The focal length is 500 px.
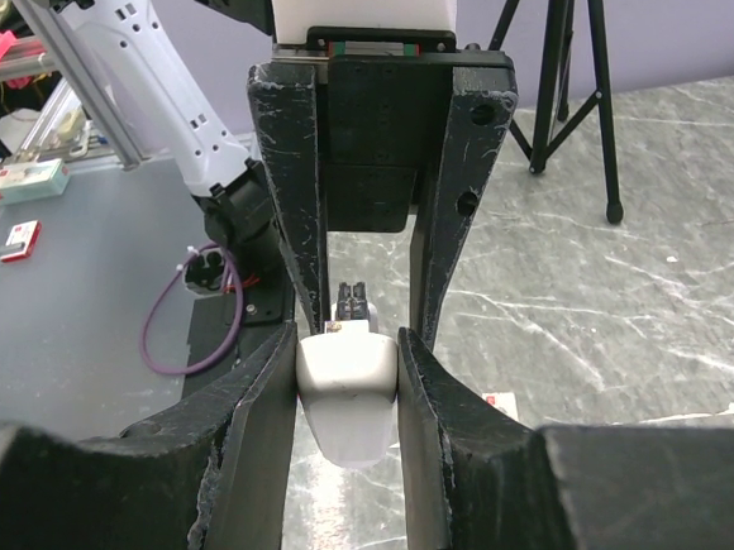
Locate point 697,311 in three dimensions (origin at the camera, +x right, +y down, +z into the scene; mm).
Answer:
(341, 38, 510)

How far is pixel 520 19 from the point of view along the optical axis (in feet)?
2.314

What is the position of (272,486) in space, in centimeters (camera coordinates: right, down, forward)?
(-2.0, 4.5, 10.6)

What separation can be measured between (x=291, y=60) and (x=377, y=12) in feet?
0.101

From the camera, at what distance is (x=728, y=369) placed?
0.467 m

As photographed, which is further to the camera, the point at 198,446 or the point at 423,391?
the point at 423,391

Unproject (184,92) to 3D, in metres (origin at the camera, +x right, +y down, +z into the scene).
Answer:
(-0.171, -0.170, 0.464)

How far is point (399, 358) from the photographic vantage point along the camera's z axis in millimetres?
134

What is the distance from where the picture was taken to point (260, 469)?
9.3 centimetres

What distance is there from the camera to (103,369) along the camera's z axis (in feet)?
1.887

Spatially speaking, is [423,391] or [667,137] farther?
[667,137]

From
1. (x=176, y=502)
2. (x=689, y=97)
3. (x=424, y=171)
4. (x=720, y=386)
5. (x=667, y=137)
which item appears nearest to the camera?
(x=176, y=502)

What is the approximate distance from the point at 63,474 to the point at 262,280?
582mm

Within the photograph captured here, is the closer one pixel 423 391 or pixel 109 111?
pixel 423 391

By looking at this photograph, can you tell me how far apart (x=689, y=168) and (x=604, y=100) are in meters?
0.213

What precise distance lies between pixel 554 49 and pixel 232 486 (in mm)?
581

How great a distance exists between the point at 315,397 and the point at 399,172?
10.5cm

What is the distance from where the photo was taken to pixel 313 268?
186mm

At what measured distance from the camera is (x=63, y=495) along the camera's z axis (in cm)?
4.0

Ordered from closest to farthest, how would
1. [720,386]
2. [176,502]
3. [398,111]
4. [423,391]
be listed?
[176,502] → [423,391] → [398,111] → [720,386]

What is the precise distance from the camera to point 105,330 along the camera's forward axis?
61.1 cm

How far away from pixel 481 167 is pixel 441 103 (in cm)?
2.6

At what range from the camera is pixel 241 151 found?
0.516 m
